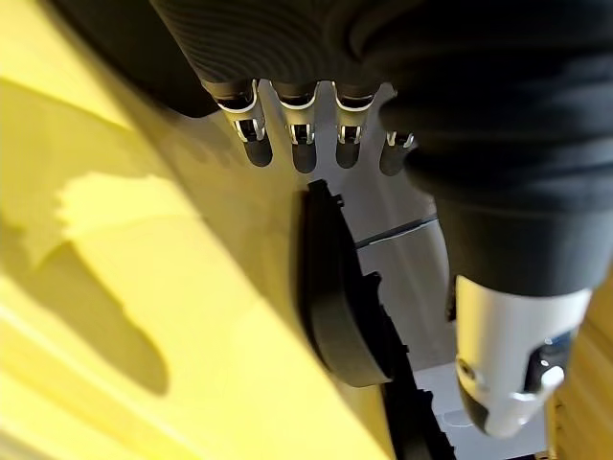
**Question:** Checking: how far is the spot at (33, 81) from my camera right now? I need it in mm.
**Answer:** 102 millimetres

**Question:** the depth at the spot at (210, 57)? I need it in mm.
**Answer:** 80 millimetres

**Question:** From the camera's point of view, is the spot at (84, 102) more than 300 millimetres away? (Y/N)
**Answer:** N

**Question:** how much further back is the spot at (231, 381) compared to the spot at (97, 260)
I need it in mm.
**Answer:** 43 millimetres

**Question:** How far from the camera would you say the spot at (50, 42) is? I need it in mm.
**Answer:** 115 millimetres

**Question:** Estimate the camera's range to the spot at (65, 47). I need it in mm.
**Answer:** 121 millimetres

